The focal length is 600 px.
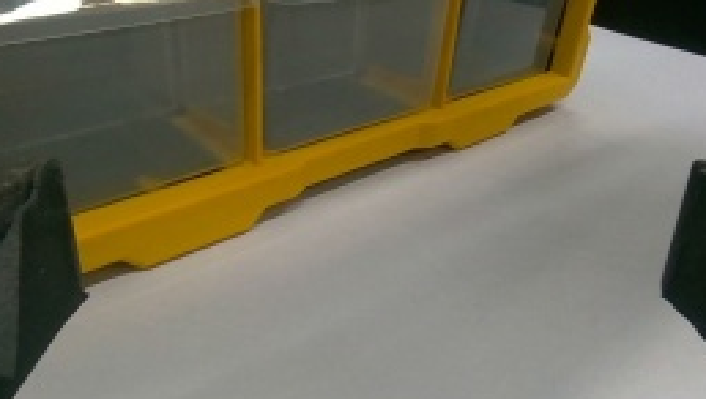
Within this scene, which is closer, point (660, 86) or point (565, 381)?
point (565, 381)

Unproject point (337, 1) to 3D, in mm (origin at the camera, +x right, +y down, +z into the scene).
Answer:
(-6, -82, 248)

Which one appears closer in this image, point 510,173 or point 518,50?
point 510,173

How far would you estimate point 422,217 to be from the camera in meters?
0.279

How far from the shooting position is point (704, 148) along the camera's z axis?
14.71 inches

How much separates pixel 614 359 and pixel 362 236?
11.0 centimetres

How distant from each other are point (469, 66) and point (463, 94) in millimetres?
16

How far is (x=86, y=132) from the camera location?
19.9 centimetres

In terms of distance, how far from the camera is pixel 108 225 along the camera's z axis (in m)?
0.210

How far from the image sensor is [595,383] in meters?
0.195

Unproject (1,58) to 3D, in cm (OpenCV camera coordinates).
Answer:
(-10.3, -4.1, 17.3)

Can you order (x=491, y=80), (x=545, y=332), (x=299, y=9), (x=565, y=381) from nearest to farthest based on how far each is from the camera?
(x=565, y=381), (x=545, y=332), (x=299, y=9), (x=491, y=80)

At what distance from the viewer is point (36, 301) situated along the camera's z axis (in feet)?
0.255

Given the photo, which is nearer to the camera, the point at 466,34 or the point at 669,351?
the point at 669,351

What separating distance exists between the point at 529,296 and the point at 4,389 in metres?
0.198

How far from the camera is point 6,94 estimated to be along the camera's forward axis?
0.589 feet

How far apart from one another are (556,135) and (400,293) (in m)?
0.201

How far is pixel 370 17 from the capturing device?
26.6cm

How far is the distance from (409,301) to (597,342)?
0.069m

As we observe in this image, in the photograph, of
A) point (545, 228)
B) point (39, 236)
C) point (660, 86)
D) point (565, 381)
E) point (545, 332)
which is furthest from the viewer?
point (660, 86)

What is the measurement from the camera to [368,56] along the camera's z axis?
27.6 cm

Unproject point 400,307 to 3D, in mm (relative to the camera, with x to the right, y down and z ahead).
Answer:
(18, 40, 222)

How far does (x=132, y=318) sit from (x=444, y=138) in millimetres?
193
